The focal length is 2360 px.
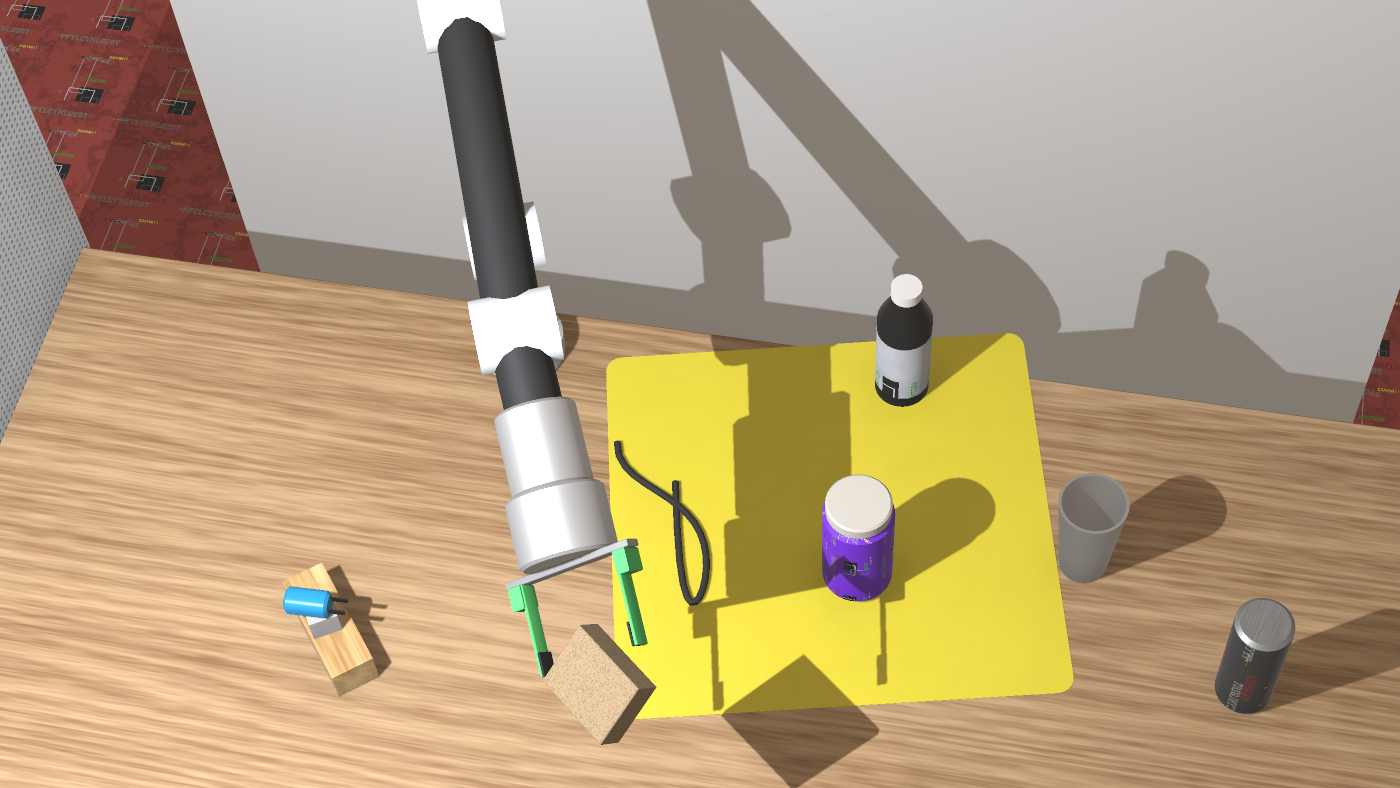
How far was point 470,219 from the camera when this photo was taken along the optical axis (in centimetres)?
201.5

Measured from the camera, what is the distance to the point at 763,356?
2.415 m

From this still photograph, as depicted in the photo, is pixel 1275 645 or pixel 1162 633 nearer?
pixel 1275 645

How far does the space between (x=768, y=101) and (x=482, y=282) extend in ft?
2.477

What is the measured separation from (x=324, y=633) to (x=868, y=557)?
514 millimetres

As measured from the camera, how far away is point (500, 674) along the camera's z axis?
2229 mm

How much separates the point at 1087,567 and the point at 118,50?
2091mm

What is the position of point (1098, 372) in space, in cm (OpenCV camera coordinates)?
(50.3, -2.7, 297.7)

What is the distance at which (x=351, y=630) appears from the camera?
7.279ft

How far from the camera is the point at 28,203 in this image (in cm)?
238.3

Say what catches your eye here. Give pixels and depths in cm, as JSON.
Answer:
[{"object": "plug", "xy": [310, 602], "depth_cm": 217.9}, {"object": "can", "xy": [1254, 655], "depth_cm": 207.6}]

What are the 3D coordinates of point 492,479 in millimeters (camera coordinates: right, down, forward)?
(-206, 85, 2348)

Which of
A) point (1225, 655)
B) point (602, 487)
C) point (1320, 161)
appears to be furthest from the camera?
point (1320, 161)

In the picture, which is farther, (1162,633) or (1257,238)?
(1257,238)

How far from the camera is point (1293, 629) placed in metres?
2.073

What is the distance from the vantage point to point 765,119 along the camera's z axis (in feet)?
8.828

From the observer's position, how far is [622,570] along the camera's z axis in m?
1.910

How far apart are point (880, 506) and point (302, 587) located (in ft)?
1.826
